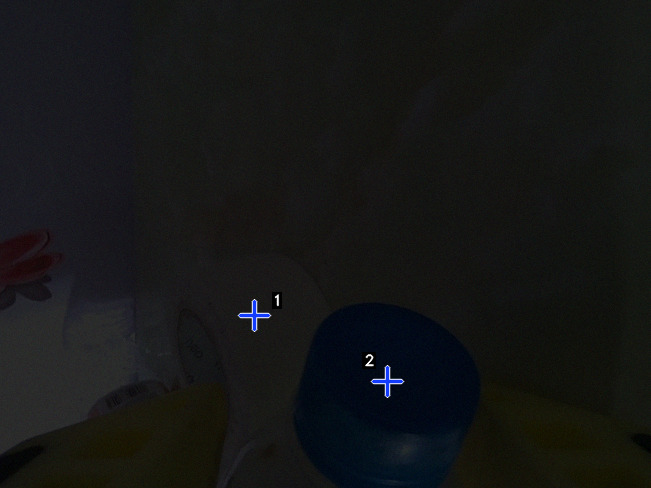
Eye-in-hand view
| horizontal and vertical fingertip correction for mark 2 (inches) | 0.3 to the right; 0.9 up |
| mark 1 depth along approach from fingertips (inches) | 1.1 |
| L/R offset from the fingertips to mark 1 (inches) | 0.9 to the left |
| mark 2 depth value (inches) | 2.7 |
